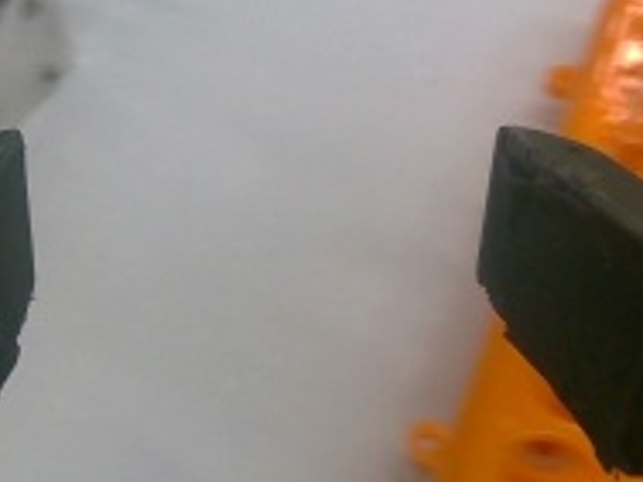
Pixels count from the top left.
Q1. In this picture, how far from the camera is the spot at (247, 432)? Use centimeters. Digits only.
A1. 19.7

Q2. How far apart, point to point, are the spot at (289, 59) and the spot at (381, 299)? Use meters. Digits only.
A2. 0.105

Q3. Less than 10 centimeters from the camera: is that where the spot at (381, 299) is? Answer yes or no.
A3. No.

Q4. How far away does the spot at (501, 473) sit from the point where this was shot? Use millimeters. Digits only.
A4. 147

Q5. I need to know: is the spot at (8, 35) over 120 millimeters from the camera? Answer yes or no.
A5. Yes.

